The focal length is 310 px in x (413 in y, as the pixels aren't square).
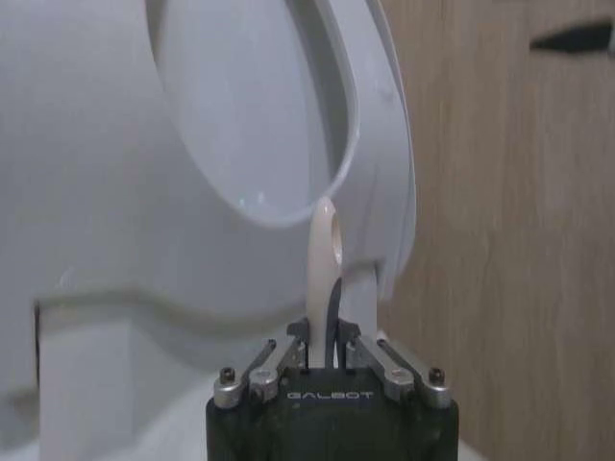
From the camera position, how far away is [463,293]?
24.01 inches

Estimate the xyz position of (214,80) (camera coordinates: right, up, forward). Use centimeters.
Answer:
(-9.2, 11.3, 30.6)

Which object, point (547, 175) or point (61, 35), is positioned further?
point (547, 175)

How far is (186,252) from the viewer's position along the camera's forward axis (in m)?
0.198

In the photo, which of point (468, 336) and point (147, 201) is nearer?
point (147, 201)

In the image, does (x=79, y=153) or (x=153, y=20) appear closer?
(x=79, y=153)

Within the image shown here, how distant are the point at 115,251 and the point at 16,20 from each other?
9.7 cm

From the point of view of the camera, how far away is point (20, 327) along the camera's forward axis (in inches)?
5.90

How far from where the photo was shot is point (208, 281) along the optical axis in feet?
0.683

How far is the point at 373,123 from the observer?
33.1cm

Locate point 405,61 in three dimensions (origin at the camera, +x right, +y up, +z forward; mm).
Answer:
(225, 301, 724)

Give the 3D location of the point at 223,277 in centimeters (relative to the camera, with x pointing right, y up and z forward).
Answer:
(-5.8, -2.1, 21.4)

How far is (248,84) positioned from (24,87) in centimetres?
19.9

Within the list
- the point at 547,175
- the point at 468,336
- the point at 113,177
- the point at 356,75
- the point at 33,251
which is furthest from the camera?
the point at 468,336

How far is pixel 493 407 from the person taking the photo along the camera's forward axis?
1.842ft

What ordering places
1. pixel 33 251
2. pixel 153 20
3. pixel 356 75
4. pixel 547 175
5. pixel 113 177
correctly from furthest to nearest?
pixel 547 175, pixel 356 75, pixel 153 20, pixel 113 177, pixel 33 251

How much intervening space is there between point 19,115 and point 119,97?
45 mm

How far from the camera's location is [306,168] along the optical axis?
36.0 centimetres

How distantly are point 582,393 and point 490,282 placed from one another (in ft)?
0.564

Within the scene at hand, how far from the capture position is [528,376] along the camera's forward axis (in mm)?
520

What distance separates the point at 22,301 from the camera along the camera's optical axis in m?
0.151

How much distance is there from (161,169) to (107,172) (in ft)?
0.092

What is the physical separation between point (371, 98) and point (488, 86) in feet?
1.208
